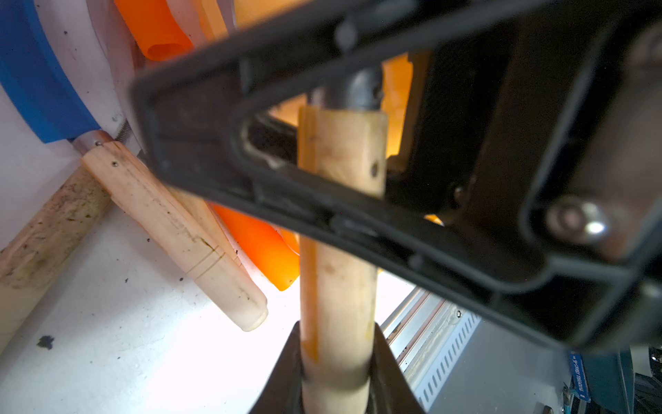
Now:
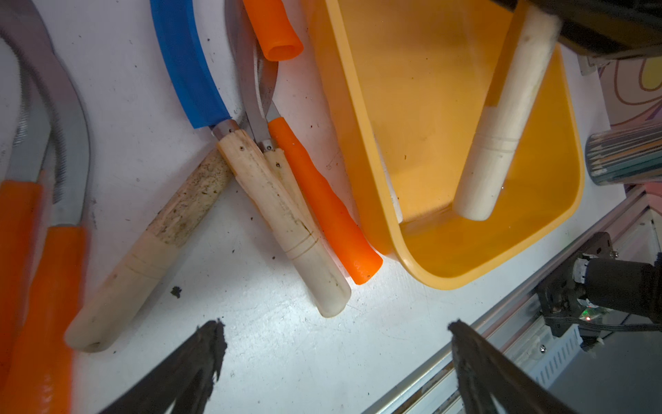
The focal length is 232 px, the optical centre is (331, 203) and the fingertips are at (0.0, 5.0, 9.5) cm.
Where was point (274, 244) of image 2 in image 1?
[175, 266]
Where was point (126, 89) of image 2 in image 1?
out of view
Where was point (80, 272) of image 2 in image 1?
out of view
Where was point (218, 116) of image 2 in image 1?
[80, 127]
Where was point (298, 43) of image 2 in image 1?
[185, 41]
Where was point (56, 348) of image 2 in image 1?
out of view
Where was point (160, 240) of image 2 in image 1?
[6, 286]
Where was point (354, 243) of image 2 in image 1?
[273, 251]
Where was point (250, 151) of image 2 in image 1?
[126, 166]
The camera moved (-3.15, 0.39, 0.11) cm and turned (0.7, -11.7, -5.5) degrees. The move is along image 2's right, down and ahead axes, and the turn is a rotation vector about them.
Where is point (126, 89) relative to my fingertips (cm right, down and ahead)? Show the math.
Match in image 1: out of view, so can't triangulate
Depth by eye: about 15.6 cm
Right of the camera: about -13.8 cm
Down from the camera: about -7.3 cm
From the fingertips = (right, down, depth) - fingertips = (-13.8, -7.3, 15.6) - (0.0, 5.0, 9.5) = (-13.8, -12.3, 6.1) cm
Between the fingers? no
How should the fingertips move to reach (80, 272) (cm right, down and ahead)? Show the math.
Match in image 1: out of view, so can't triangulate
Depth by eye: about 13.9 cm
Right of the camera: about -15.1 cm
Down from the camera: about 3.9 cm
From the fingertips = (right, down, depth) - fingertips = (-15.1, 3.9, 13.9) - (0.0, 5.0, 9.5) = (-15.1, -1.1, 4.4) cm
Between the fingers? no
